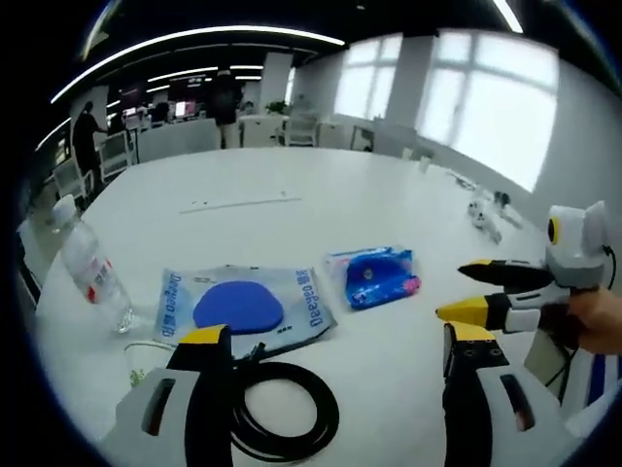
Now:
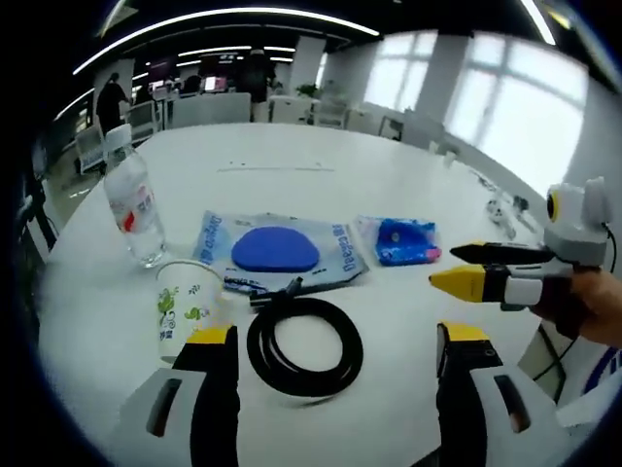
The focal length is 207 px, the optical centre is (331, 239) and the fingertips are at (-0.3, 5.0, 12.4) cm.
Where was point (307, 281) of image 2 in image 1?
[271, 344]
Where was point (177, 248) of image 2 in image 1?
[144, 310]
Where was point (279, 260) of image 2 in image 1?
[241, 320]
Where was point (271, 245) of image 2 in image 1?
[233, 304]
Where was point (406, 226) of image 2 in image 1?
[379, 259]
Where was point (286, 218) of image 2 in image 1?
[246, 269]
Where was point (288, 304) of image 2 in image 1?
[254, 368]
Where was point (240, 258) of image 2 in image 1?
[202, 321]
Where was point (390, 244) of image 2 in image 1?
[362, 283]
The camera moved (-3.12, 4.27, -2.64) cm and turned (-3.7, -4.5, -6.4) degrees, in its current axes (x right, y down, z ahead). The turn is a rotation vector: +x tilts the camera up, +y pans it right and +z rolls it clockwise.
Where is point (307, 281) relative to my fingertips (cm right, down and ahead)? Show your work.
Match in image 1: (271, 344)
Lens distortion: too large to triangulate
Estimated depth ≈ 23.3 cm
Right of the camera = (x - centre x) · depth / focal length = (307 - 331) · 23.3 / 207 = -2.7 cm
Down from the camera = (y - centre y) · depth / focal length = (281 - 239) · 23.3 / 207 = 4.7 cm
Offset = (right, down, depth) - fingertips = (-2.7, 4.7, 23.3) - (-0.3, 5.0, 12.4) = (-2.4, -0.3, 10.9) cm
Would the fingertips close on that exact spot? no
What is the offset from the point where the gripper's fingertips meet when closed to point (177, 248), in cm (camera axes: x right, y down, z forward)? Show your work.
Match in image 1: (144, 310)
Lens distortion: too large to triangulate
Estimated depth ≈ 22.7 cm
Right of the camera ≈ -21.2 cm
Down from the camera ≈ 1.2 cm
Offset = (right, down, depth) - fingertips = (-21.2, 1.2, 22.7) - (-0.3, 5.0, 12.4) = (-20.9, -3.8, 10.3) cm
Would the fingertips close on that exact spot? no
